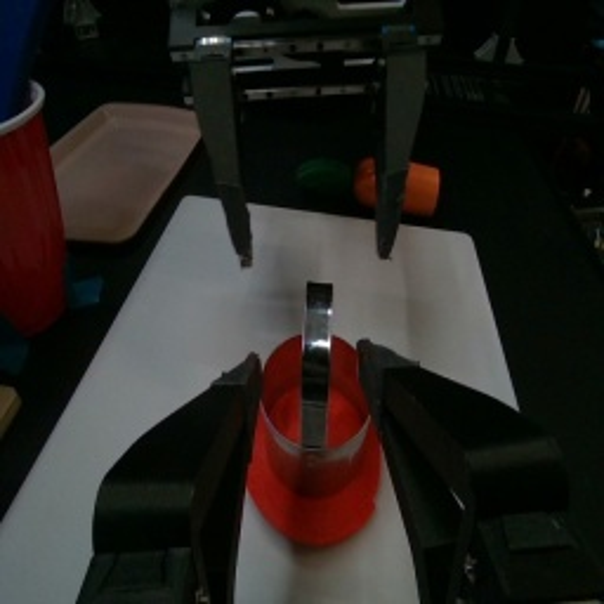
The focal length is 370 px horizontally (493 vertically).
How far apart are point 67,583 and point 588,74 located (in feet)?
2.461

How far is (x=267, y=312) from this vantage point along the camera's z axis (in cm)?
27.0

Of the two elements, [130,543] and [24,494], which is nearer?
[130,543]

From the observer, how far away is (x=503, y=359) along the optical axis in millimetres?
253

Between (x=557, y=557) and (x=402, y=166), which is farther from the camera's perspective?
(x=402, y=166)

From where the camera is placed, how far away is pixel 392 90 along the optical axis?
0.578 ft

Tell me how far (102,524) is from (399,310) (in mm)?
237

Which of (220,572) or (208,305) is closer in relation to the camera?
(220,572)

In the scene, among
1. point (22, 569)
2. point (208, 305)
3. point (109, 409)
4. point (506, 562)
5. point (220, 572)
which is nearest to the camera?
point (506, 562)

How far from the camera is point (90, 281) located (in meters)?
0.279

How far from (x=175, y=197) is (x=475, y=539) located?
13.53 inches

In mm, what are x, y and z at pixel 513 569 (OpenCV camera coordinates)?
(37, 35, 65)

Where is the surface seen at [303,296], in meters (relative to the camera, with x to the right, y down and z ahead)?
(-0.001, -0.006, 0.282)

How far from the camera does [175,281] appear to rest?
0.285 metres

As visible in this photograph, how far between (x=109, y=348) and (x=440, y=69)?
576 mm

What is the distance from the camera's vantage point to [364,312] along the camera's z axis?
0.900 feet

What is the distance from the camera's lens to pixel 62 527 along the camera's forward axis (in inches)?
7.02

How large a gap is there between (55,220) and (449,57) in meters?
0.604

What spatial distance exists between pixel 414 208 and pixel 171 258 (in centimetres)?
21.4

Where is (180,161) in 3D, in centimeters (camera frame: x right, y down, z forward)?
(-12.8, -11.3, 38.1)

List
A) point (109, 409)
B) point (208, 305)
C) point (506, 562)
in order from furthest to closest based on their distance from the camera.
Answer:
point (208, 305)
point (109, 409)
point (506, 562)

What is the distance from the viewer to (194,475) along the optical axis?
0.239ft

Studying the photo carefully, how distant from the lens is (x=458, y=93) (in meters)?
0.528
